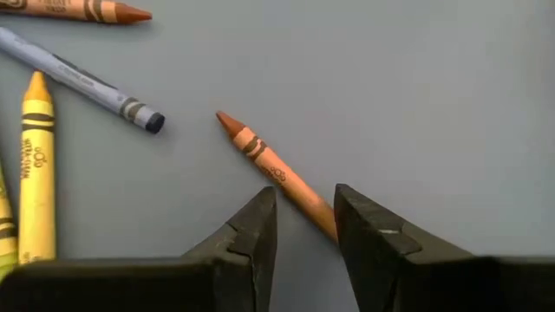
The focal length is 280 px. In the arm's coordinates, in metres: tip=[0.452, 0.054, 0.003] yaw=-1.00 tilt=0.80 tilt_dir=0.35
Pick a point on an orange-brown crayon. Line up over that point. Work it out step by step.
Orange-brown crayon: at (273, 169)
Spot straight below the gripper: (304, 204)
Error right in the picture ≈ -0.013 m
Error up in the picture ≈ 0.013 m
Picture right, in the arm's axes = (cos(yaw), sin(yaw)) = (cos(-1.00), sin(-1.00)) = (0.540, -0.841)
Picture up, in the arm's axes = (-sin(yaw), cos(yaw)) = (0.841, 0.540)
Move = error right * picture right + error up * picture up = -0.013 * (0.540, -0.841) + 0.013 * (0.841, 0.540) = (0.004, 0.018) m
Target = tip + move = (0.452, 0.054) + (0.004, 0.018) = (0.456, 0.072) m
Distance to move = sqrt(0.004^2 + 0.018^2) = 0.018 m
Already lined up (within 0.02 m)? 0.018 < 0.02, so yes
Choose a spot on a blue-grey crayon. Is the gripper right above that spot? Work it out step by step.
Blue-grey crayon: at (82, 78)
Spot straight below the gripper: (304, 204)
Error right in the picture ≈ -0.086 m
Error up in the picture ≈ 0.041 m
Picture right, in the arm's axes = (cos(yaw), sin(yaw)) = (cos(-1.00), sin(-1.00)) = (0.540, -0.841)
Picture up, in the arm's axes = (-sin(yaw), cos(yaw)) = (0.841, 0.540)
Move = error right * picture right + error up * picture up = -0.086 * (0.540, -0.841) + 0.041 * (0.841, 0.540) = (-0.012, 0.094) m
Target = tip + move = (0.452, 0.054) + (-0.012, 0.094) = (0.440, 0.148) m
Distance to move = sqrt((-0.012)^2 + 0.094^2) = 0.095 m
Lined up (within 0.02 m)? 0.095 >= 0.02, so no
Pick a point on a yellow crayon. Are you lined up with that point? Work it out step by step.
Yellow crayon: at (37, 165)
Spot straight below the gripper: (304, 204)
Error right in the picture ≈ -0.091 m
Error up in the picture ≈ 0.006 m
Picture right, in the arm's axes = (cos(yaw), sin(yaw)) = (cos(-1.00), sin(-1.00)) = (0.540, -0.841)
Picture up, in the arm's axes = (-sin(yaw), cos(yaw)) = (0.841, 0.540)
Move = error right * picture right + error up * picture up = -0.091 * (0.540, -0.841) + 0.006 * (0.841, 0.540) = (-0.044, 0.080) m
Target = tip + move = (0.452, 0.054) + (-0.044, 0.080) = (0.408, 0.134) m
Distance to move = sqrt((-0.044)^2 + 0.080^2) = 0.091 m
Lined up (within 0.02 m)? 0.091 >= 0.02, so no
